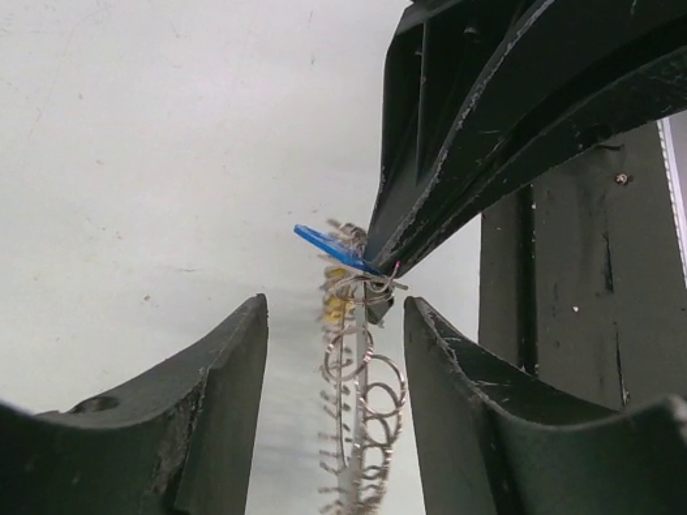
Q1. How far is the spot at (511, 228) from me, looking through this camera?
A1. It's about 42 cm away.

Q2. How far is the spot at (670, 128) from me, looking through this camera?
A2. It's about 47 cm away.

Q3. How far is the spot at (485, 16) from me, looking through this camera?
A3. It's about 13 cm away.

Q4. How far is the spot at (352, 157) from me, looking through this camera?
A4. It's about 44 cm away.

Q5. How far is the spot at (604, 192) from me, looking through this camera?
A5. It's about 43 cm away.

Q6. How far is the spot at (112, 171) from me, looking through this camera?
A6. It's about 42 cm away.

